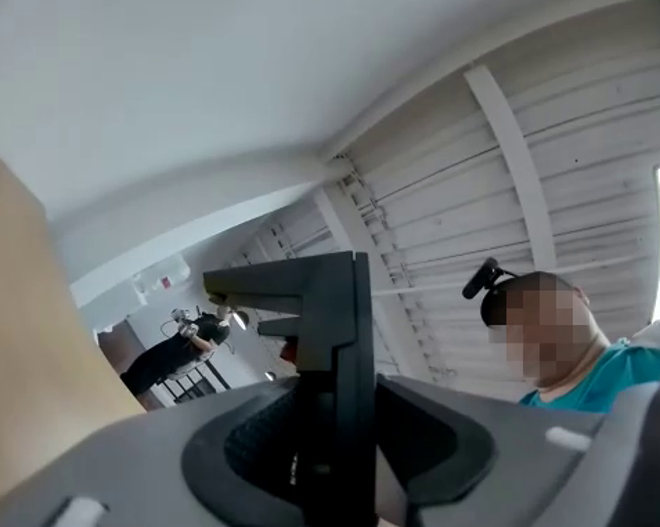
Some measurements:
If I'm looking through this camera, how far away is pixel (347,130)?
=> 146.0cm
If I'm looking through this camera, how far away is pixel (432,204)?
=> 170.3cm
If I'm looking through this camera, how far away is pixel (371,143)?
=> 179.2cm
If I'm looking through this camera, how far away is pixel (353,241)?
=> 207.8cm
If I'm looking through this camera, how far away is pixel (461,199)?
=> 152.2cm
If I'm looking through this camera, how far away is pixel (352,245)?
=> 205.7cm
